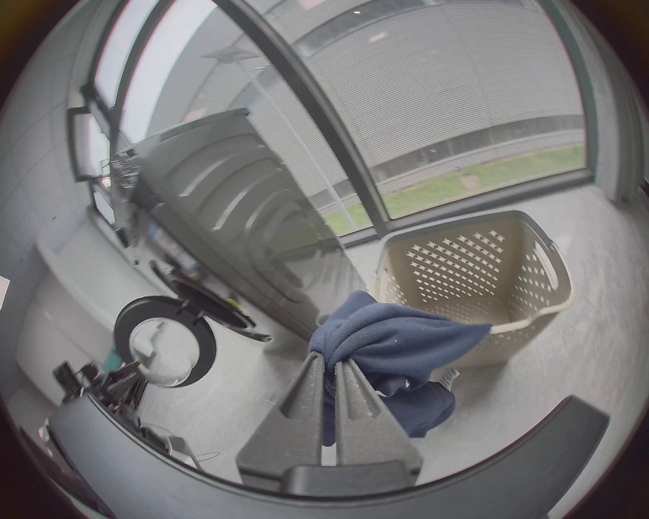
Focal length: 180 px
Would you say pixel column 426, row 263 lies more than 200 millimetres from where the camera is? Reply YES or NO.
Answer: YES
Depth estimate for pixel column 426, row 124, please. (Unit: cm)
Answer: 57.7 centimetres
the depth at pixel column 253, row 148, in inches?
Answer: 15.1 inches
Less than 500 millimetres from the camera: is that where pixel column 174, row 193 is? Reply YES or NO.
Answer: YES
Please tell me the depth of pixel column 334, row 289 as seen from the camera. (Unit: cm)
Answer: 55.5 centimetres
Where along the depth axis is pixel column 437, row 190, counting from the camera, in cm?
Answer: 78.0 centimetres
